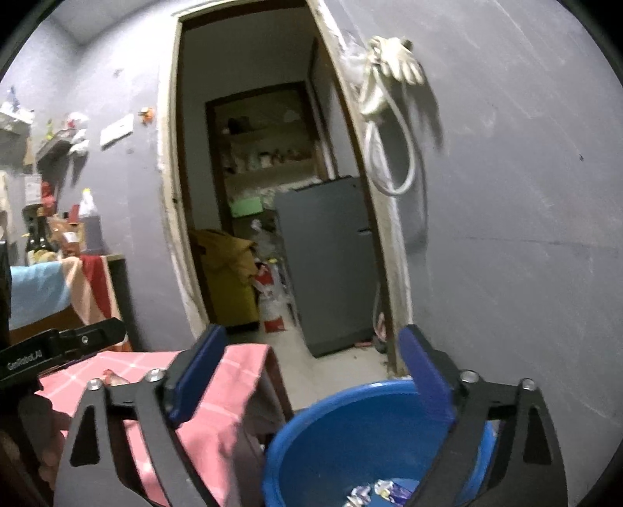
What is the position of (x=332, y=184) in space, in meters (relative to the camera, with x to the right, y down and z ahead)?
(0.111, -0.364, 1.108)

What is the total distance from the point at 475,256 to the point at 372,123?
47.2 cm

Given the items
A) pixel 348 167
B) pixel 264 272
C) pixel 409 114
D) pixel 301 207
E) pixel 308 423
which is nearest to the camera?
pixel 308 423

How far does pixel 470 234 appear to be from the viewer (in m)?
0.525

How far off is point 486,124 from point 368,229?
822mm

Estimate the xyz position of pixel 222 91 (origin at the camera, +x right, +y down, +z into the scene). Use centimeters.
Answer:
(-80.5, -155.6, 170.8)

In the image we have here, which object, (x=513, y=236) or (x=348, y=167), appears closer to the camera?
(x=513, y=236)

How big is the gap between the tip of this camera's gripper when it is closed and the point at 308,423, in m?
0.254

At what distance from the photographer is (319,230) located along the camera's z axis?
1.113 meters

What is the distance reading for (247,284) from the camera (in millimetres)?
1661

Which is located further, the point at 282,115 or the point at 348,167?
the point at 282,115

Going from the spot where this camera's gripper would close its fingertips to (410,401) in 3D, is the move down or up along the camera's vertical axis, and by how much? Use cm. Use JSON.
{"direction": "down", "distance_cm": 17.0}

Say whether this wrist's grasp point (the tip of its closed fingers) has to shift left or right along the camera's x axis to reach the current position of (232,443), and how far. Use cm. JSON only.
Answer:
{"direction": "left", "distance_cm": 7.3}

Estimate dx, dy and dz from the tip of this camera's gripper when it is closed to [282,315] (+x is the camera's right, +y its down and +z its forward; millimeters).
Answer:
(-188, 359, 1543)

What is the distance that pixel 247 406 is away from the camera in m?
0.240

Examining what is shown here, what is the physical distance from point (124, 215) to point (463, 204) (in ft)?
3.565

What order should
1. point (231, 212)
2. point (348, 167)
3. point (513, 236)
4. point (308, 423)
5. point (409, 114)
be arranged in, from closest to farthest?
1. point (308, 423)
2. point (513, 236)
3. point (409, 114)
4. point (348, 167)
5. point (231, 212)

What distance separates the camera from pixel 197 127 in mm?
1768

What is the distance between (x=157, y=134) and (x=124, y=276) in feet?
1.738

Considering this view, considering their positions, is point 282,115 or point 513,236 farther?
point 282,115

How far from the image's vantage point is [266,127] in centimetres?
189.6

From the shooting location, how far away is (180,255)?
0.718 meters

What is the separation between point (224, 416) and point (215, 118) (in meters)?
2.312

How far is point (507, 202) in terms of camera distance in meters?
0.370

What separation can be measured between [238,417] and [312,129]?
2.106 m

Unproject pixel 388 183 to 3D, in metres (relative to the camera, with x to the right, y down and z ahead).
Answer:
(0.267, -0.255, 0.744)

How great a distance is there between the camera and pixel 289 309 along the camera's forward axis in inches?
66.74
